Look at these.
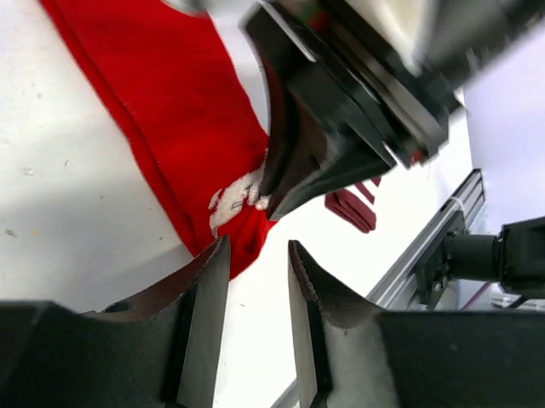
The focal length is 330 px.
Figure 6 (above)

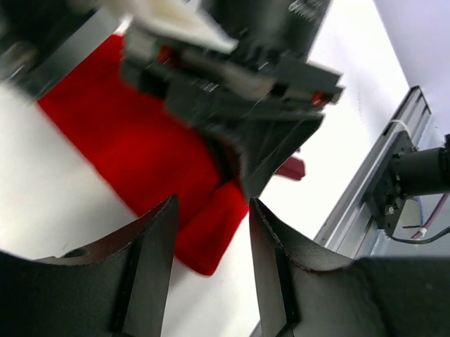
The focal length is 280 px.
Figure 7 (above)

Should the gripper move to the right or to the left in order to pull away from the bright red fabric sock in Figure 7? Right.
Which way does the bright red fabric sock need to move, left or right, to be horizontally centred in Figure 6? Right.
